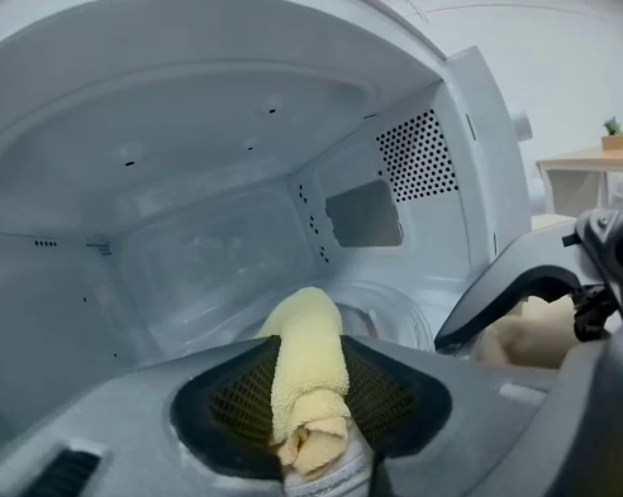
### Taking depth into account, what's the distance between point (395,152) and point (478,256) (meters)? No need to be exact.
About 0.11 m

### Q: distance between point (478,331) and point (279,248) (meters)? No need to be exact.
About 0.28 m

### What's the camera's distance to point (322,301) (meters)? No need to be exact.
About 0.11 m

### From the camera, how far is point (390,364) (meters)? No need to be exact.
About 0.06 m

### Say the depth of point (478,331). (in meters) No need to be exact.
About 0.09 m

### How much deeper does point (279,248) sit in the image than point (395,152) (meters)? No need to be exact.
About 0.17 m

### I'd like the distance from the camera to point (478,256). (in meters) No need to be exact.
About 0.13 m

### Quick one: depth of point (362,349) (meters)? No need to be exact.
About 0.08 m

